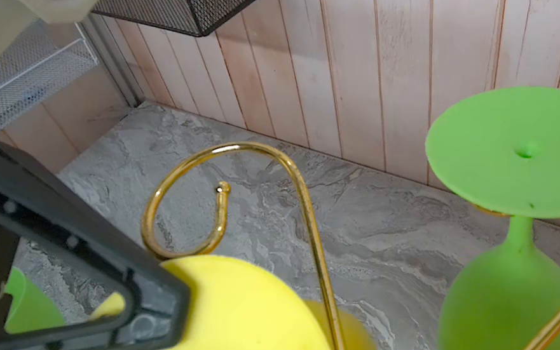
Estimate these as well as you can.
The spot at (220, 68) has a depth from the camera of 73.6 cm.
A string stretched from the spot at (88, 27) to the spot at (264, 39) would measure 37.6 cm.
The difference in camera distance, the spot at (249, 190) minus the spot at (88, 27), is -17.8 cm.
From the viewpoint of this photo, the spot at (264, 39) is 63.0 cm away.
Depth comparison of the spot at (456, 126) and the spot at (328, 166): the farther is the spot at (328, 166).
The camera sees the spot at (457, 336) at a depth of 19.7 cm.
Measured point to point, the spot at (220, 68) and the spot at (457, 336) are 61.5 cm apart.
